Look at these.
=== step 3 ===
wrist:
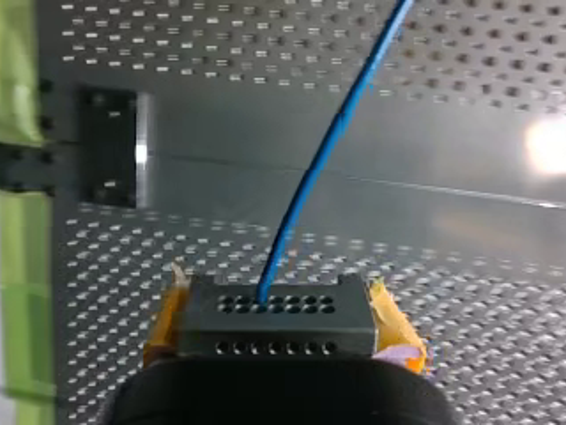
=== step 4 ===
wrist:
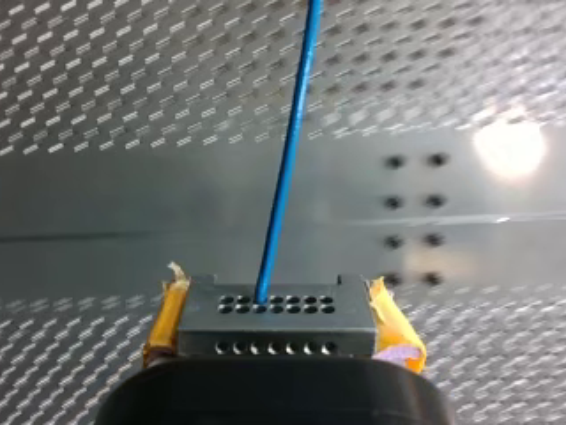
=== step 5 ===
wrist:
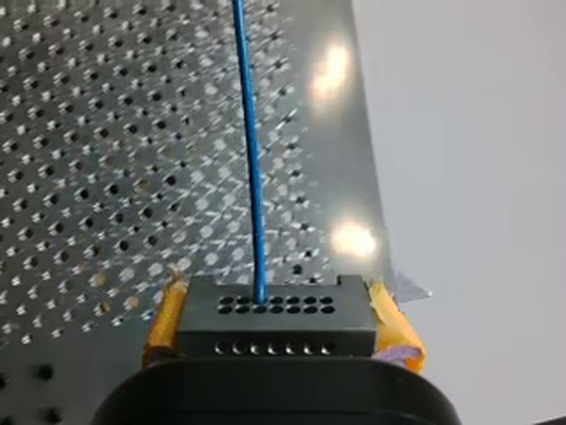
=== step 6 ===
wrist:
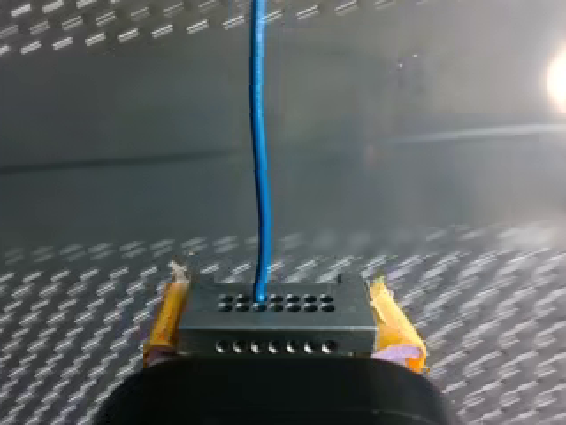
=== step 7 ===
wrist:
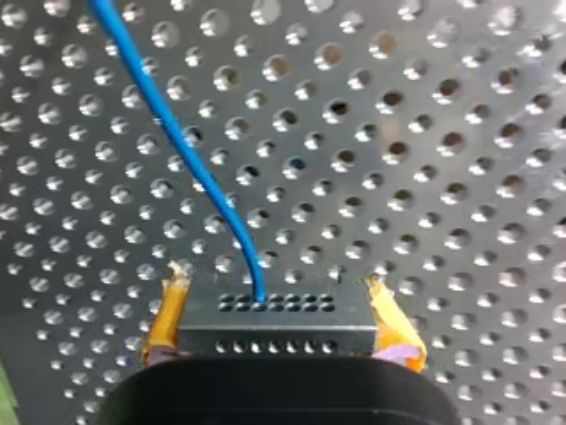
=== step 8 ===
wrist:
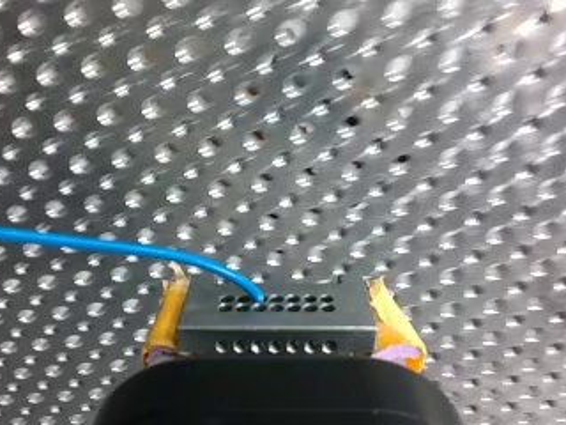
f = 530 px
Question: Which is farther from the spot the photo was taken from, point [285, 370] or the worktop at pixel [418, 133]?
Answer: The worktop at pixel [418, 133].

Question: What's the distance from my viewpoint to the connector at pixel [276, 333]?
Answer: 110 mm.

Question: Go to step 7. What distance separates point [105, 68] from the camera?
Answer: 215 mm.

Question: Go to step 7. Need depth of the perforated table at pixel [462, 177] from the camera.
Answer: 209 mm.

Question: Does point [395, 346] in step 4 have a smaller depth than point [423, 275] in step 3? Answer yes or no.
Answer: Yes.

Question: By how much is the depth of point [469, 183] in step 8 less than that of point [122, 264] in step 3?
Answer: 248 mm.

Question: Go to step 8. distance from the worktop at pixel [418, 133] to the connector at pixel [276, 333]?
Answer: 138 mm.

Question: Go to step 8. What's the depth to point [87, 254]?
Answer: 260 mm.

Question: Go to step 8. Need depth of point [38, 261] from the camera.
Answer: 264 mm.

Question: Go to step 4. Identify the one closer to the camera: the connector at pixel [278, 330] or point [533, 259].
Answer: The connector at pixel [278, 330].

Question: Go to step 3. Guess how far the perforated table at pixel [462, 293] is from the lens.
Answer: 451 mm.

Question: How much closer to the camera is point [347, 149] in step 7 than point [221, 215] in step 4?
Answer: 201 mm.

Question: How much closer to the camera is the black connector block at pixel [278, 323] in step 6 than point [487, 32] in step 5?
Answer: 318 mm.

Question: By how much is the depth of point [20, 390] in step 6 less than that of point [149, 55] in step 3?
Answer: 69 mm.

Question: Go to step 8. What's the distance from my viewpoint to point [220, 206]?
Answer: 244 mm.

